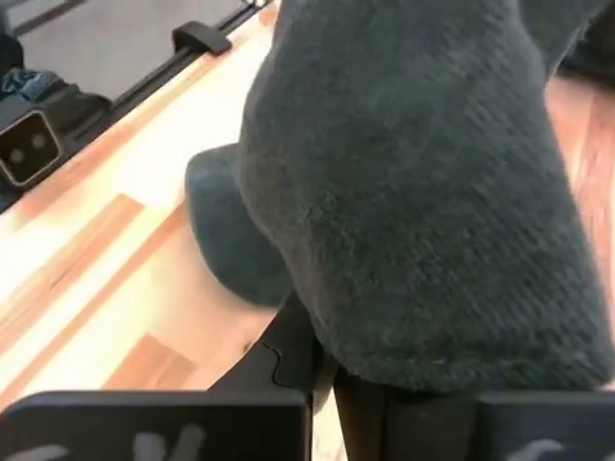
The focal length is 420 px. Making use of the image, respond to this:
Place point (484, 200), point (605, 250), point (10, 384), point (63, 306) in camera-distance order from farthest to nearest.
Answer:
1. point (605, 250)
2. point (63, 306)
3. point (10, 384)
4. point (484, 200)

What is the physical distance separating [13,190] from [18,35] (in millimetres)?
1938

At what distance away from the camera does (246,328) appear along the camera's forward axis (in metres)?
0.258

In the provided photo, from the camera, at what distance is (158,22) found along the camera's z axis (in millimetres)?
1888

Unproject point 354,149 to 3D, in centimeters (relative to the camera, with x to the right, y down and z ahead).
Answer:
(0.7, -1.2, 6.4)

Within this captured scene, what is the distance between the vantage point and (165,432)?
36mm

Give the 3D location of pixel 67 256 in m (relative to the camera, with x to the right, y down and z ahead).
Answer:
(-0.160, 0.017, 0.266)

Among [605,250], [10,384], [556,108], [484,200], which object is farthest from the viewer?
[556,108]

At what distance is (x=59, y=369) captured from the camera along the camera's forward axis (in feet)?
0.746

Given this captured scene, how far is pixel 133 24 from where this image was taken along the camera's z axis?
1856 millimetres

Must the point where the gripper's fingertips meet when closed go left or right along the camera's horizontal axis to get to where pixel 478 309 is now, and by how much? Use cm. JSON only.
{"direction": "right", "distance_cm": 2.0}

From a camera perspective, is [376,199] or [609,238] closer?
[376,199]

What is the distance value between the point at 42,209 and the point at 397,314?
0.300m

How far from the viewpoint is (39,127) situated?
0.274m

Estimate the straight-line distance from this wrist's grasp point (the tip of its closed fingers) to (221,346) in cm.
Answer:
16.0

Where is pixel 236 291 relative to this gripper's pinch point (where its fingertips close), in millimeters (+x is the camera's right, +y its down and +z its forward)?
(-49, 20, 155)

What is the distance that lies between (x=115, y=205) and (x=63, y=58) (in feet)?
5.774

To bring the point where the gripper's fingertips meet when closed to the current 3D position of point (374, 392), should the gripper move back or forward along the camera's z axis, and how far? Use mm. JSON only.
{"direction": "back", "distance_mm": 44}

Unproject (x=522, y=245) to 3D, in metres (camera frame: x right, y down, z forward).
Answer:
(0.028, 0.002, 0.057)

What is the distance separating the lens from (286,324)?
83 mm

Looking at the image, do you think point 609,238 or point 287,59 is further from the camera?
point 609,238

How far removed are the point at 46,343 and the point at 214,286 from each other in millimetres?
104

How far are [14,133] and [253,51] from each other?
0.246m

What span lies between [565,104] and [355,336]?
0.480m

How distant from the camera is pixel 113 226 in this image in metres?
0.285

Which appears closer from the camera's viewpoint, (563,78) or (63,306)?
(63,306)

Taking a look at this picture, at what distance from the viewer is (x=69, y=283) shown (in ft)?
0.841
